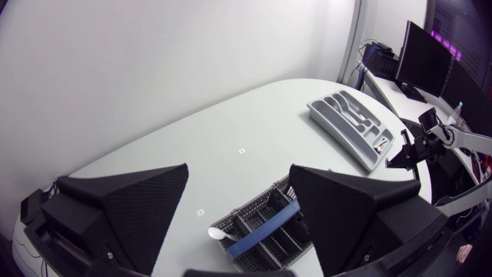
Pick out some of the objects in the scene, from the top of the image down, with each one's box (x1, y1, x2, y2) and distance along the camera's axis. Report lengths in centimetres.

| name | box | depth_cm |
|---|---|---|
| gray cutlery tray | [308, 90, 394, 171] | 57.7 |
| gray cutlery tray | [211, 175, 313, 272] | 32.6 |
| white spoon | [208, 227, 240, 242] | 27.0 |

